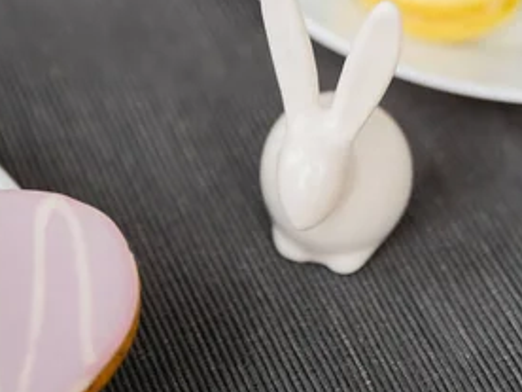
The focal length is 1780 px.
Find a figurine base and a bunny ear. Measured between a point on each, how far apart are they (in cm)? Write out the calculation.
Figurine base: pixel (324, 262), depth ~ 40.9 cm
Bunny ear: pixel (288, 46), depth ~ 37.3 cm
Gap in the image plane ~ 5.2 cm
Depth gap = 40.9 - 37.3 = 3.6 cm
Total distance = sqrt(gap in the image plane**2 + depth gap**2) = sqrt(5.2**2 + 3.6**2) = 6.3 cm
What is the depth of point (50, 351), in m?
0.34
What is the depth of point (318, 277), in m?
0.41
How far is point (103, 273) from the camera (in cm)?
35.4
